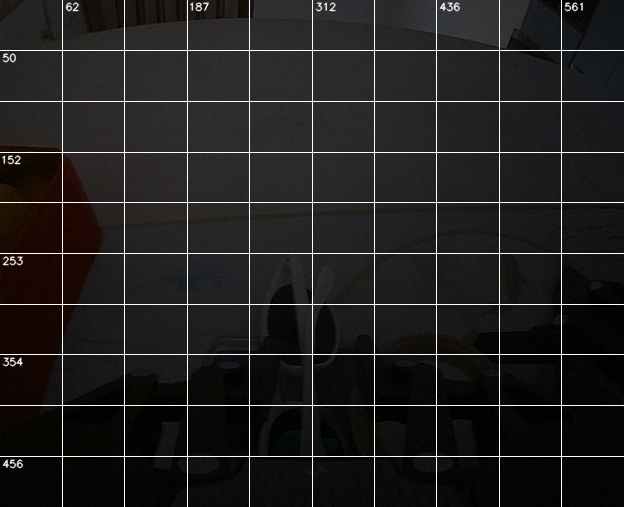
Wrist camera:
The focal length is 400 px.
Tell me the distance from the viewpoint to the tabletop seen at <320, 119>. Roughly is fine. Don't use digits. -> Twelve inches.
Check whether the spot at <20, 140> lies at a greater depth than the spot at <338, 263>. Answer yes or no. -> Yes.
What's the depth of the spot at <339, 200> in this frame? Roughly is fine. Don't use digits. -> Ten inches.
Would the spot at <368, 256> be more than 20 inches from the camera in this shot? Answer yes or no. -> No.
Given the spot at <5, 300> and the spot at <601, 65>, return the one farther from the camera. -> The spot at <601, 65>.
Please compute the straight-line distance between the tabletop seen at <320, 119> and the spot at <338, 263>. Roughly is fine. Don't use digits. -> Five inches.
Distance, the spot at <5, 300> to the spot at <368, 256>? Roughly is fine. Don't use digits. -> Eight inches.
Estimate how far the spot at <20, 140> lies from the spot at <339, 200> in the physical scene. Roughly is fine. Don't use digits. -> Eleven inches.
